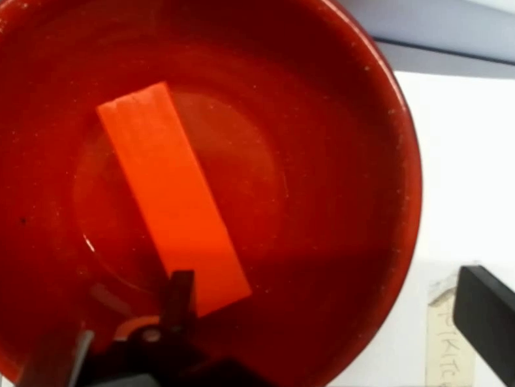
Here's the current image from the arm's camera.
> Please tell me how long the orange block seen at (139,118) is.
9.0 centimetres
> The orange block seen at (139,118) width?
2.8 centimetres
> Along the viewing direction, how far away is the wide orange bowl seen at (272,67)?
17.5 centimetres
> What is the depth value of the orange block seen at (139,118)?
18.1 centimetres
